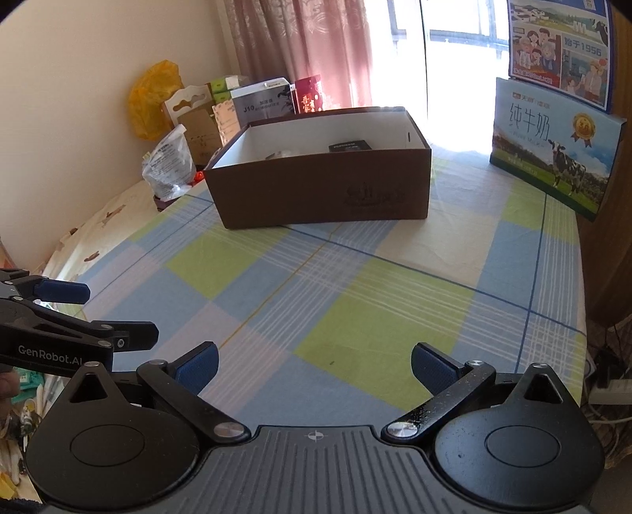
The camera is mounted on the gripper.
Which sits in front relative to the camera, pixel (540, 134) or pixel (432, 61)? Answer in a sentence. In the depth comparison of pixel (540, 134) and pixel (432, 61), the closer one is pixel (540, 134).
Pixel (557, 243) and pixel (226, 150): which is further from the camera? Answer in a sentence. Between pixel (226, 150) and pixel (557, 243), the one that lies farther from the camera is pixel (226, 150).
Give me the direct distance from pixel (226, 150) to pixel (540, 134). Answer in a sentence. From pixel (226, 150) to pixel (540, 134) it is 0.595 m.
